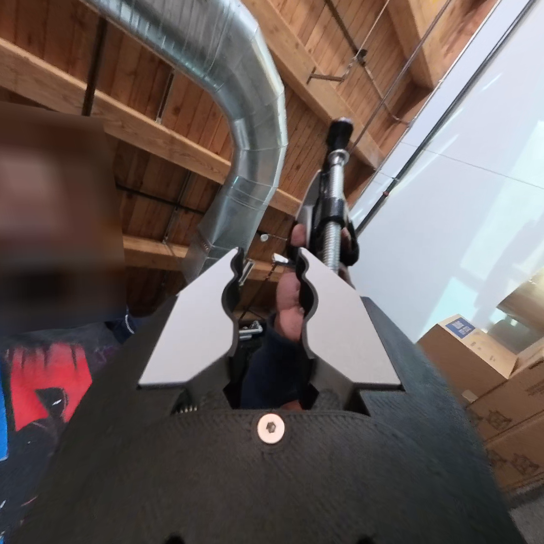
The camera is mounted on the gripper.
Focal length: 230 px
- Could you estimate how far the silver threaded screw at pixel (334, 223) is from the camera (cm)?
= 18.9
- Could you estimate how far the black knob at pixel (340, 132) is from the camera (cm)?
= 22.8
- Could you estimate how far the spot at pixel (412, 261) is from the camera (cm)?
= 324.3
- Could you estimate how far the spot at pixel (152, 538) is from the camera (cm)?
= 3.7
